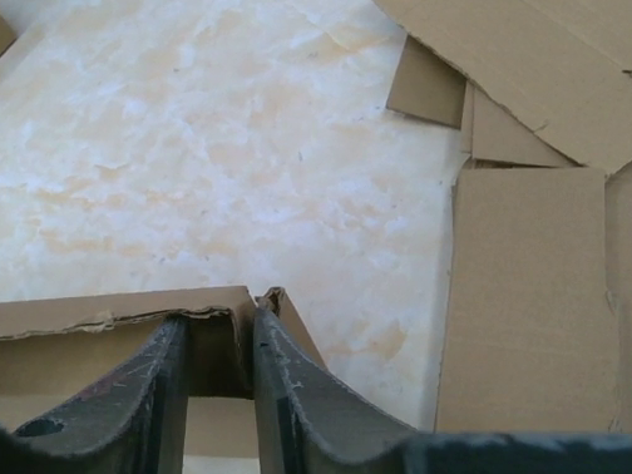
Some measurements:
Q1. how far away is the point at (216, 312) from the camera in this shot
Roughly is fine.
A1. 14 centimeters

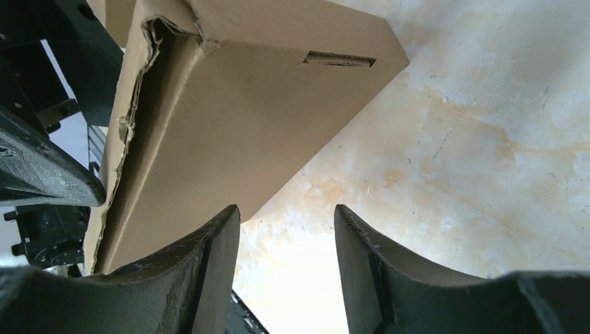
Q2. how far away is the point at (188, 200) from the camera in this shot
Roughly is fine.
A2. 16 centimeters

